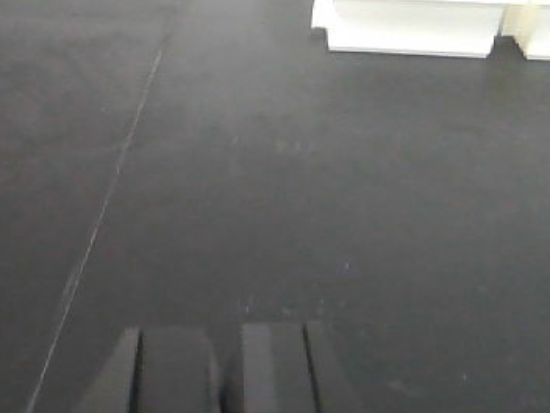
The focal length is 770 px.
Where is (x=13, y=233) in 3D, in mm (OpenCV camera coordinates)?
(-137, 14, 396)

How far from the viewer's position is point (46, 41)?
0.613m

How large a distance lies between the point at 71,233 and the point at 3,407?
117mm

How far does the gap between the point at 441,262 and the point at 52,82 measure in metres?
0.310

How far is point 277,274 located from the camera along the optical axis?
38.6 centimetres

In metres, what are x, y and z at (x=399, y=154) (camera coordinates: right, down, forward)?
(0.078, -0.033, 0.496)

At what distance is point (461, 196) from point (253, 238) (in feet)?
0.432

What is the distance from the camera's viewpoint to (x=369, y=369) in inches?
13.27

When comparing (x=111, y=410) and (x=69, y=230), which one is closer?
(x=111, y=410)

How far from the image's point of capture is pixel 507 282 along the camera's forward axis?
39.6cm

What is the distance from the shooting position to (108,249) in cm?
39.2

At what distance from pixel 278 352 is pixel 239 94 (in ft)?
1.510

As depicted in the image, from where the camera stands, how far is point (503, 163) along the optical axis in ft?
1.629

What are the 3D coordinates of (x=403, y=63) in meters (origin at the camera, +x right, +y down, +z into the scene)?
(0.101, -0.113, 0.617)

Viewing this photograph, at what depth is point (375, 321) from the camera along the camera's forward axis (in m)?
0.363

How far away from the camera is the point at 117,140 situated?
1.589 ft

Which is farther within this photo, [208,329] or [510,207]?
[510,207]

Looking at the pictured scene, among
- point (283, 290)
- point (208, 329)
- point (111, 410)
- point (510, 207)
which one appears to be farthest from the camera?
point (510, 207)

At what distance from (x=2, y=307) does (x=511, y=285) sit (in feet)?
0.807

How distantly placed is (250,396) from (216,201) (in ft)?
1.129

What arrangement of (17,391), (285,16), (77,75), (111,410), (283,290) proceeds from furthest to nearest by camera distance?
(285,16)
(77,75)
(283,290)
(17,391)
(111,410)

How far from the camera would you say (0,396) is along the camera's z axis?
1.010 ft

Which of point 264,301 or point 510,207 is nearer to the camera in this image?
point 264,301
